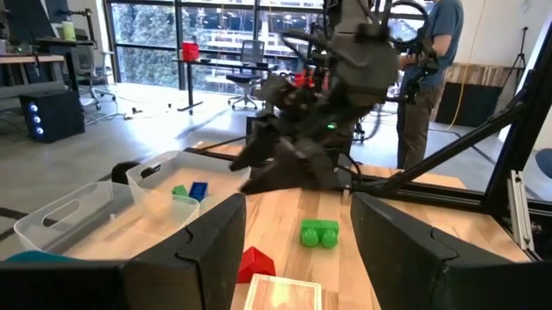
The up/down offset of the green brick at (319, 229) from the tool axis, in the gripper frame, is 0.215 m down.
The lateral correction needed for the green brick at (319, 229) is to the right.
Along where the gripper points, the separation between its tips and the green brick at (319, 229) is 0.298 m.
